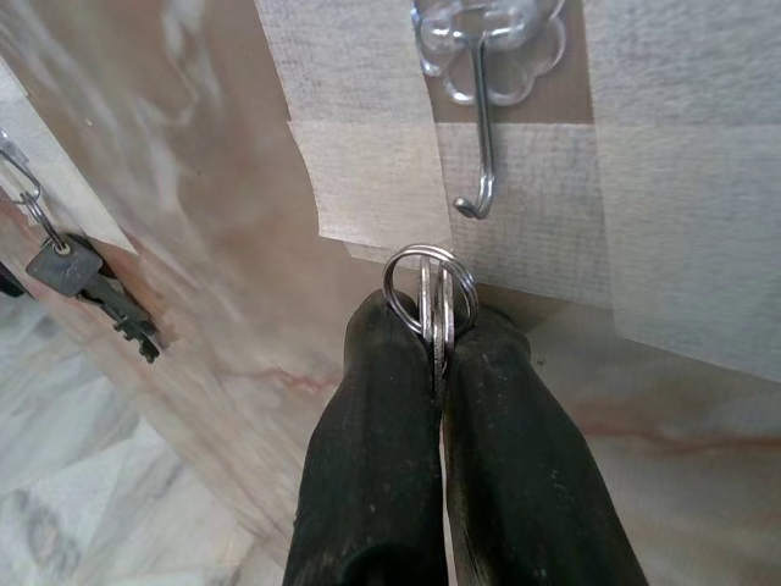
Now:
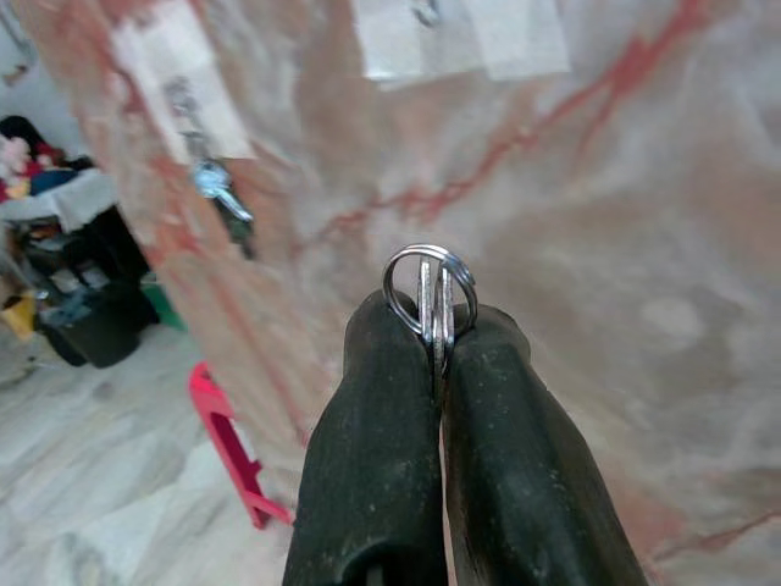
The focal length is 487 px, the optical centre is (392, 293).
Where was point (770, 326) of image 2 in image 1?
out of view
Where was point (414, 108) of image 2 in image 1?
hidden
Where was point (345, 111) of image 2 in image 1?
[278, 256]
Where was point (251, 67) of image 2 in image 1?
[95, 131]
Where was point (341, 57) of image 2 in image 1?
[260, 175]
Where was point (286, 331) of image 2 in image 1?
[220, 424]
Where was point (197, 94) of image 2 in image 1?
[18, 137]
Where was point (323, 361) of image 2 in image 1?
[273, 467]
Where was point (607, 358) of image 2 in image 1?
out of view
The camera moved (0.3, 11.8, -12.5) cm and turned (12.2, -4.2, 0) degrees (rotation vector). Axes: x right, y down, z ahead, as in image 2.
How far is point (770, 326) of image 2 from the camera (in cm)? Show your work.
In image 1: out of view, so can't triangulate
Depth by eye: about 19.5 cm
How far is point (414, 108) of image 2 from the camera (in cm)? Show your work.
In image 1: hidden, so can't triangulate
Depth by eye: about 23.9 cm
